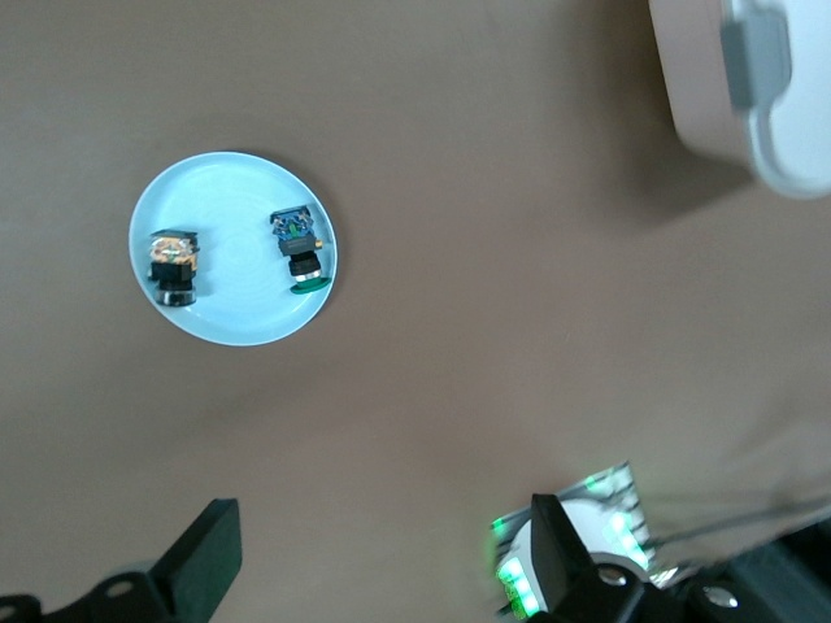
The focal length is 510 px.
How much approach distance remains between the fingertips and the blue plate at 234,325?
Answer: Close to 13.6 inches.
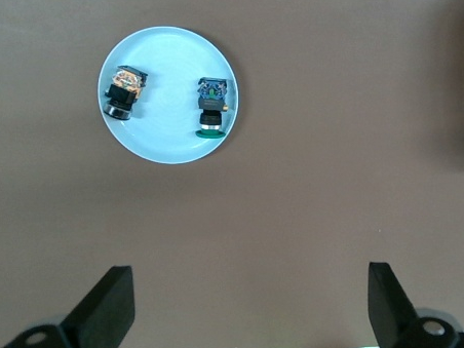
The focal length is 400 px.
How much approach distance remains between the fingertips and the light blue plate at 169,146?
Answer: Close to 15.5 inches.
